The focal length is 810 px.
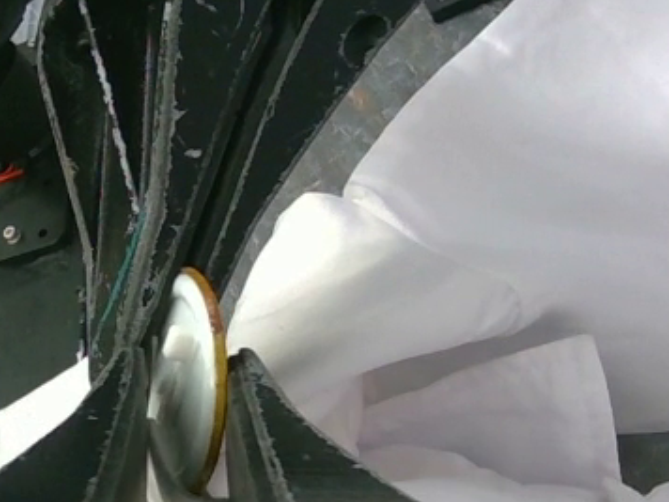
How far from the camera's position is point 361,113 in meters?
0.453

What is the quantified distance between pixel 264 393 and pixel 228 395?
13 millimetres

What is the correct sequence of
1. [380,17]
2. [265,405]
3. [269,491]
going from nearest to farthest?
[269,491]
[265,405]
[380,17]

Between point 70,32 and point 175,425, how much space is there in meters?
0.086

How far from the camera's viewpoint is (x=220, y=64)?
13.3cm

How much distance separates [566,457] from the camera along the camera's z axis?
27.5 cm

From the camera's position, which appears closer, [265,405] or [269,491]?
[269,491]

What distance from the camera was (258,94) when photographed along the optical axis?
0.139 meters

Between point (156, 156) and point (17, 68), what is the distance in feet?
1.245

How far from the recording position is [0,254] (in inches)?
18.18

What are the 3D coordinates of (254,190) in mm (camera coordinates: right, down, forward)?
(-15, -11, 146)

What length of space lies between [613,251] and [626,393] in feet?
0.170

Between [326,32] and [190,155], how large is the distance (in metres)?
0.030

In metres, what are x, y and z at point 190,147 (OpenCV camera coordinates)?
(-0.025, -0.018, 0.137)

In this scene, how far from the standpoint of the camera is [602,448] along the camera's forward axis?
0.913ft

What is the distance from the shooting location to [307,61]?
13.9cm

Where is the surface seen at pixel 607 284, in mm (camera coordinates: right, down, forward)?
(97, 13, 314)

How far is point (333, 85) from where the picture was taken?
0.144 meters

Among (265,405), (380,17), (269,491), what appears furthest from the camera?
(380,17)

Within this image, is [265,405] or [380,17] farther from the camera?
[380,17]

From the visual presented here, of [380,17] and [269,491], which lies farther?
[380,17]

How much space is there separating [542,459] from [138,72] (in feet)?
0.615

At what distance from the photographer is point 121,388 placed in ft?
0.375
